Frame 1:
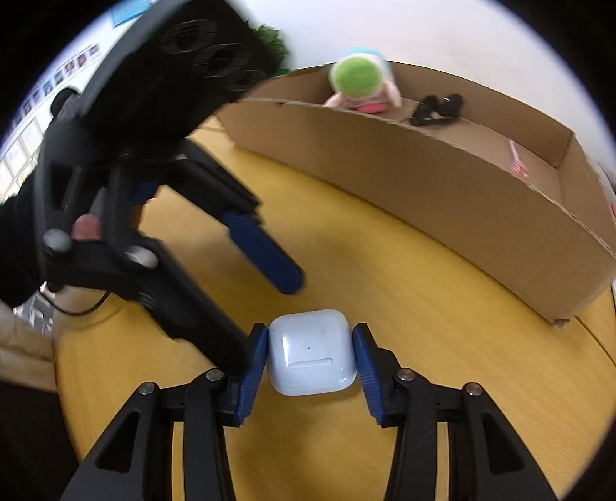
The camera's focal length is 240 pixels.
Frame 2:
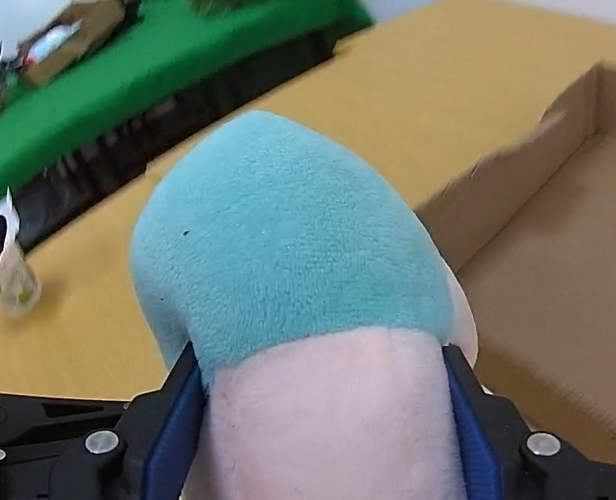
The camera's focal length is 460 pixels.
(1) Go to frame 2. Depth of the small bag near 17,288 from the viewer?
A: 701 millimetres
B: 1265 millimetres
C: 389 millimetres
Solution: C: 389 millimetres
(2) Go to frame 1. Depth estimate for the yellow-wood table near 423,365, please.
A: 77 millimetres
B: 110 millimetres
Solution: B: 110 millimetres
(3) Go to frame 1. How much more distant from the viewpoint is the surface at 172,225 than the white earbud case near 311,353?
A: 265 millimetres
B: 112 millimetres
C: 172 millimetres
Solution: B: 112 millimetres
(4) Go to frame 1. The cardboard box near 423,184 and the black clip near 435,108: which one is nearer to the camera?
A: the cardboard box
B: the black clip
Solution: A: the cardboard box
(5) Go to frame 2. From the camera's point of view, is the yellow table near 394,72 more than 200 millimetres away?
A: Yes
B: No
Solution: A: Yes
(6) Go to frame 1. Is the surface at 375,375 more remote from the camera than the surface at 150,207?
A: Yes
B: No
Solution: B: No
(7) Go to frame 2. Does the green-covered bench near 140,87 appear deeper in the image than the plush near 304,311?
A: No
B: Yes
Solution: B: Yes
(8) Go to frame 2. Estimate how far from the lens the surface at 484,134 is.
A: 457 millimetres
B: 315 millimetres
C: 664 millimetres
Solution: A: 457 millimetres
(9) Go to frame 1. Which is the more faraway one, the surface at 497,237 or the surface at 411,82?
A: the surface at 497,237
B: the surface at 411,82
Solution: B: the surface at 411,82
